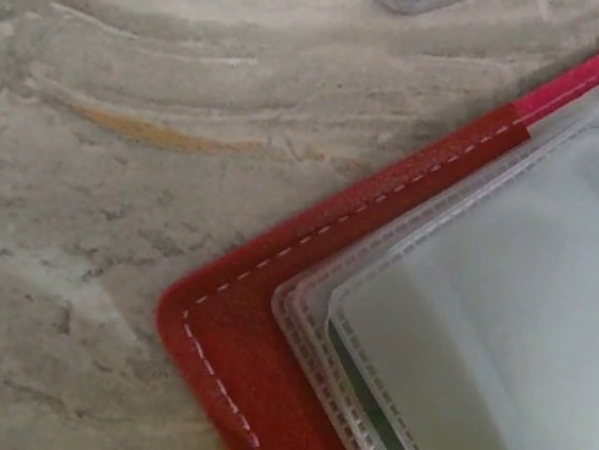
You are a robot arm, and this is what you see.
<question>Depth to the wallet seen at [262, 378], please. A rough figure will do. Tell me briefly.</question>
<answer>Looks like 9 centimeters.</answer>
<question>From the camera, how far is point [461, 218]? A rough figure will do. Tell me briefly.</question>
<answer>Close to 10 centimeters.</answer>
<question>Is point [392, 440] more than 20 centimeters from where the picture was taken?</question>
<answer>no</answer>
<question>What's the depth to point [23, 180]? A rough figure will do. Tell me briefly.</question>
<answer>I'd say 9 centimeters.</answer>
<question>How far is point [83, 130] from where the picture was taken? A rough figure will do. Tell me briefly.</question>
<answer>Around 9 centimeters.</answer>
